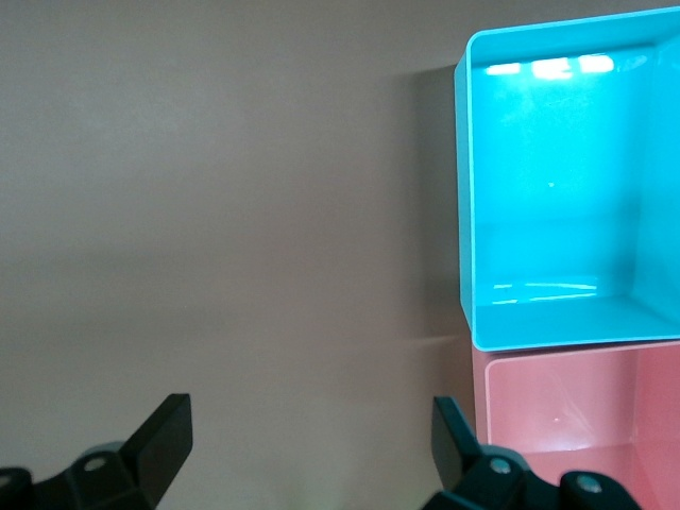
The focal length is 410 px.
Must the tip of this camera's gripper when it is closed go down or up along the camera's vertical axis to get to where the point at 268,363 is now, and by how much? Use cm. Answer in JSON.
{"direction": "down", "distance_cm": 8.8}

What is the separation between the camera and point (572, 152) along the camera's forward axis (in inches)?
18.92

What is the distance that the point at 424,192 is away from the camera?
0.501 m

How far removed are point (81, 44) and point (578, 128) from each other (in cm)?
58.5

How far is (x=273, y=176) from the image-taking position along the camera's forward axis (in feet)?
1.649

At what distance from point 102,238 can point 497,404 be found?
0.576m

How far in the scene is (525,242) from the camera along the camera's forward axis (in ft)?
1.675

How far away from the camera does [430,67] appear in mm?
464

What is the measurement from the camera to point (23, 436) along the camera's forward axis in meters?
0.612

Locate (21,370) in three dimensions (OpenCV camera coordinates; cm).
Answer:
(-46.0, 16.3, 58.4)

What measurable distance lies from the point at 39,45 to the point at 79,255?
253 millimetres

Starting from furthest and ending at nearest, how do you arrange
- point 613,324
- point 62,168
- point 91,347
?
point 91,347 > point 62,168 > point 613,324

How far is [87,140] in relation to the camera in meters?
0.500

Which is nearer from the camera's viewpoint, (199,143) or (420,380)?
(199,143)

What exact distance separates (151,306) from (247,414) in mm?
204

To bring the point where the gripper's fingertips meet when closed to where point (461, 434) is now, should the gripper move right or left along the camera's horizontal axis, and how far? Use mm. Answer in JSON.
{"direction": "right", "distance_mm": 46}

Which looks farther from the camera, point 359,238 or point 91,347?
point 91,347

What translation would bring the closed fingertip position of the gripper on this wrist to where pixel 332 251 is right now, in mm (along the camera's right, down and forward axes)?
(-3, -67, 360)

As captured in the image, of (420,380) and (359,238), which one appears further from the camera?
(420,380)

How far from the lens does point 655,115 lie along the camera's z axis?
18.08 inches

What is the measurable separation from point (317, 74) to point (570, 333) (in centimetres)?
40.3

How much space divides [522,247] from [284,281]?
30.4 centimetres

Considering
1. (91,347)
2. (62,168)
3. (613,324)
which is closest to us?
(613,324)

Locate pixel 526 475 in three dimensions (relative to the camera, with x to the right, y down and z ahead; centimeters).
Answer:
(4.6, 5.5, 10.2)

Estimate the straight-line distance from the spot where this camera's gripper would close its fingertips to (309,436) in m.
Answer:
0.477

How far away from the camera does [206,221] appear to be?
1.705 ft

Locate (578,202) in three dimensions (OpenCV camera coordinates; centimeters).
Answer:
(28.6, -6.6, 49.5)
